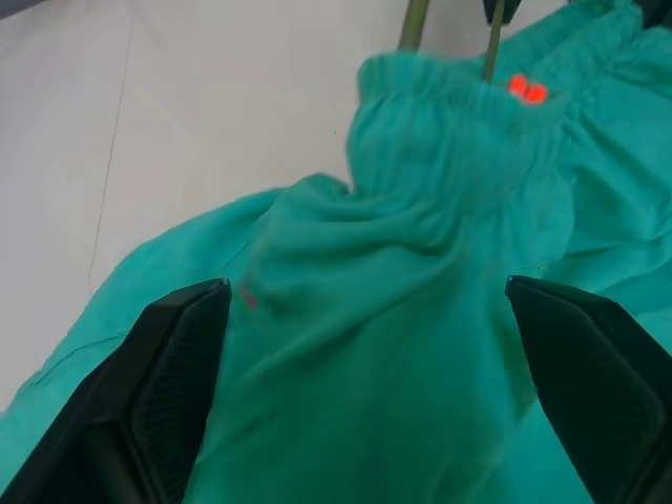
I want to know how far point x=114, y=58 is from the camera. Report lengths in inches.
Its depth is about 17.1 inches.
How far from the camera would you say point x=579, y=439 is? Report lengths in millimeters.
76 millimeters from the camera.
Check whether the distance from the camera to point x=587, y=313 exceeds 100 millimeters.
No
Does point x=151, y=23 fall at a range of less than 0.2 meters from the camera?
No
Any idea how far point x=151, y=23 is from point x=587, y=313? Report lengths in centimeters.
Around 51.3 centimeters, point to point.
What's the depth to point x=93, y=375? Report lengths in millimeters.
Around 63 millimeters.
